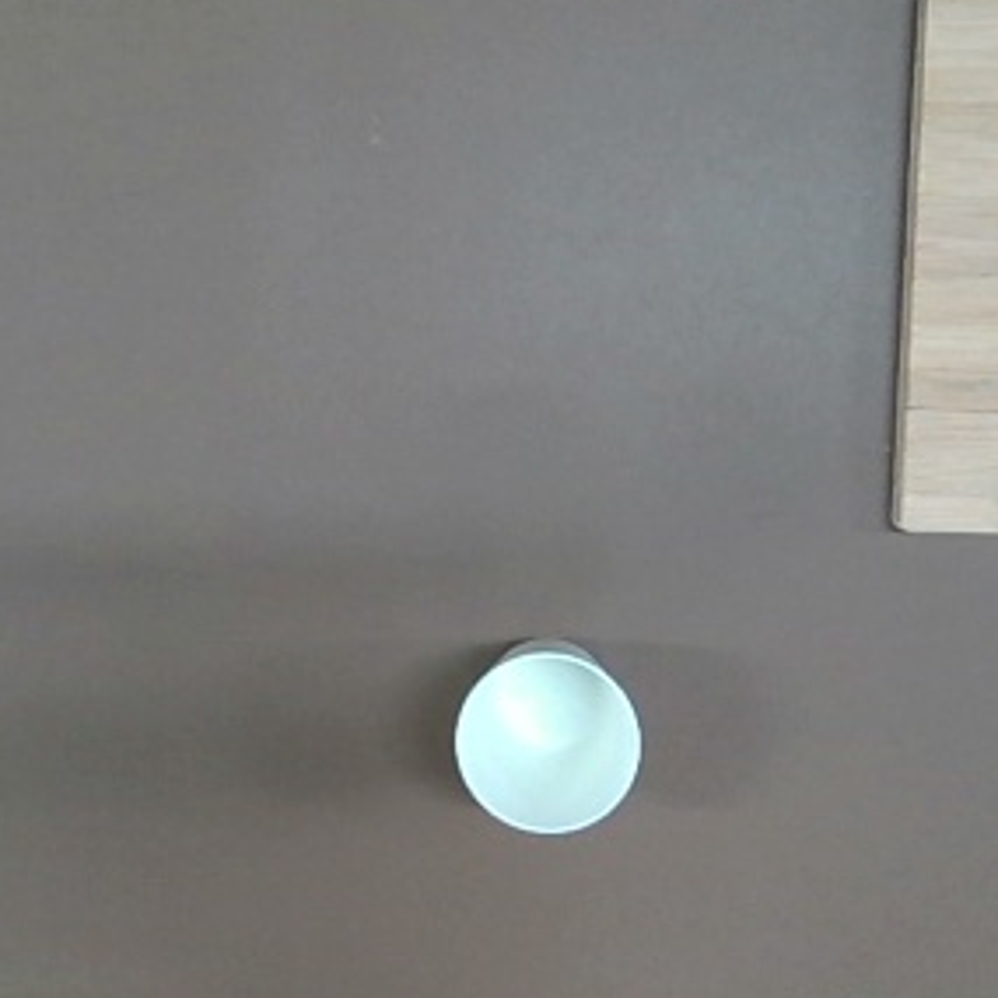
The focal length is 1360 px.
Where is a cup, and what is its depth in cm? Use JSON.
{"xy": [551, 726], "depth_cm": 61.2}
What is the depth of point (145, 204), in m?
0.618
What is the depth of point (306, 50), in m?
0.606
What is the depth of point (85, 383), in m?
0.629
